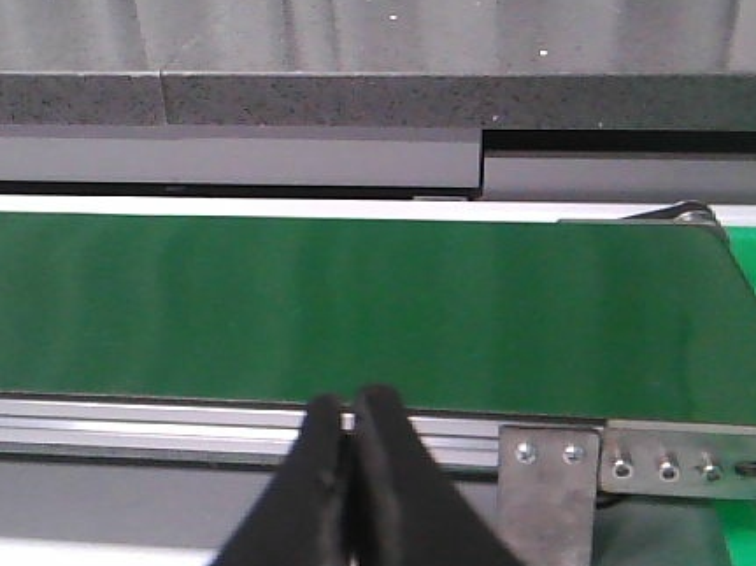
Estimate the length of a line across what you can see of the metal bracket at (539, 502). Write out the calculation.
Actual span: about 3.2 cm
Opposite edges: (499, 502), (593, 502)
Span in pixels = 593 - 499 = 94 px
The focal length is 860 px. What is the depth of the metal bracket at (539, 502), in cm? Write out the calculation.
Depth = focal length * actual span / span in pixels = 860 * 3.2 / 94 = 29.3 cm
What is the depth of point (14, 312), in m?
0.366
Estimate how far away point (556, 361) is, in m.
0.318
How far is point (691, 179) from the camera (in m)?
0.583
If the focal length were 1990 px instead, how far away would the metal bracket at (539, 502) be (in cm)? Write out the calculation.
Depth = focal length * actual span / span in pixels = 1990 * 3.2 / 94 = 67.7 cm
